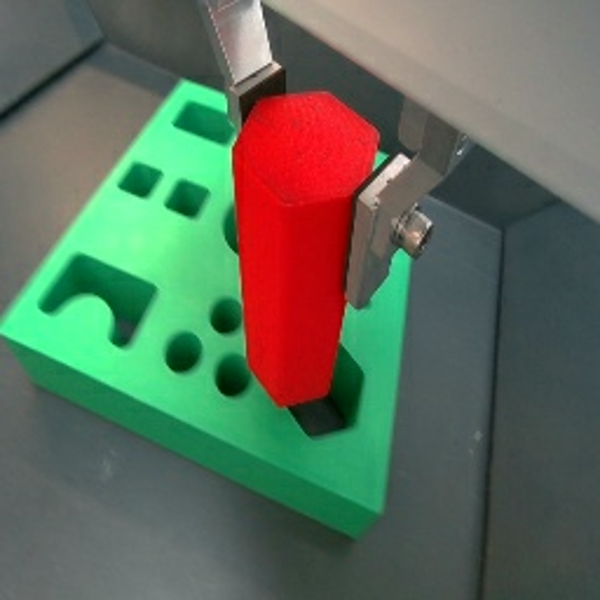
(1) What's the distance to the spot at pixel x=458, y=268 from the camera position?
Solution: 345 mm
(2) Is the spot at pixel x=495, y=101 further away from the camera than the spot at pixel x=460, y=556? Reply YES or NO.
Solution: NO
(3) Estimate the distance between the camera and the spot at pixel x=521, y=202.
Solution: 356 mm
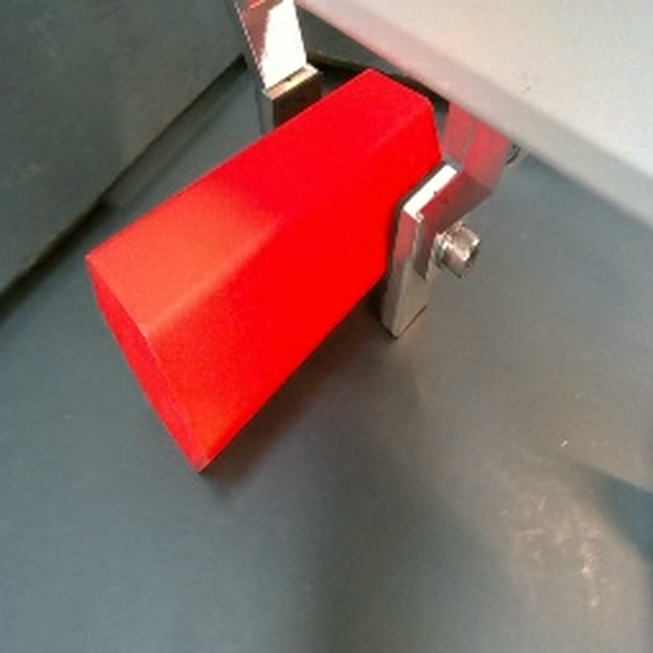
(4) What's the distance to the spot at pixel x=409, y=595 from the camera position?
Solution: 96 mm
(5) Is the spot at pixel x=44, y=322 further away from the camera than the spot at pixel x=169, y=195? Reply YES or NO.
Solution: NO
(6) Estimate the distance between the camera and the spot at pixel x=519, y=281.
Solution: 150 mm
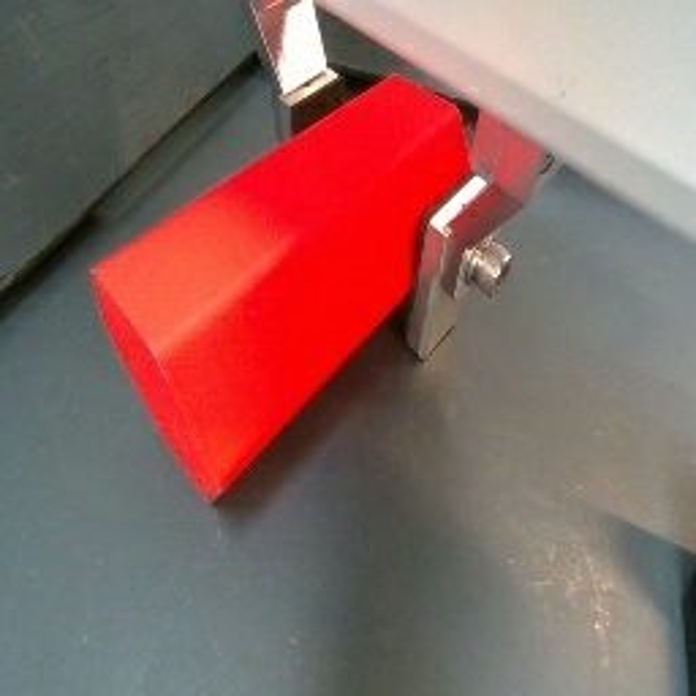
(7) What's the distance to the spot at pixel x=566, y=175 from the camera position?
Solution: 192 mm
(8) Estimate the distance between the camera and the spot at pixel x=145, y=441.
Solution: 118 mm
